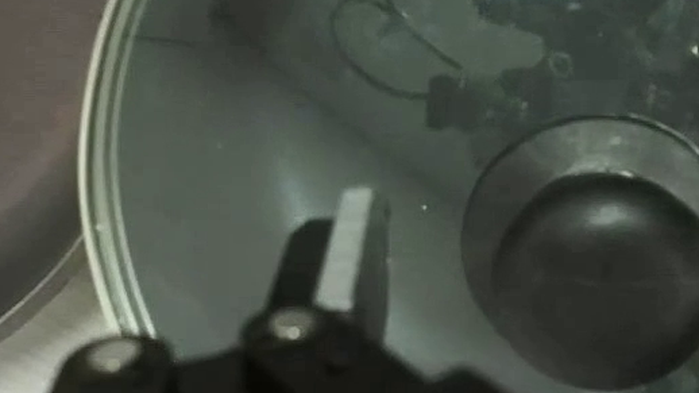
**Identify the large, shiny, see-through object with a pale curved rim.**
A glass pot lid

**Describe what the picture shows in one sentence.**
A dark robotic gripper with a pale-edged finger reaches over a reflective glass lid that has a round black knob.

**What's the camera's distance to the point at <360, 354>?**
about 0.113 meters

**The point at <564, 207> is how far from the camera?**
about 0.195 meters

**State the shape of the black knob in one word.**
Round

**Between the point at <312, 385> and the knob at <609, 282>, which is nearer the lens?**
the point at <312, 385>

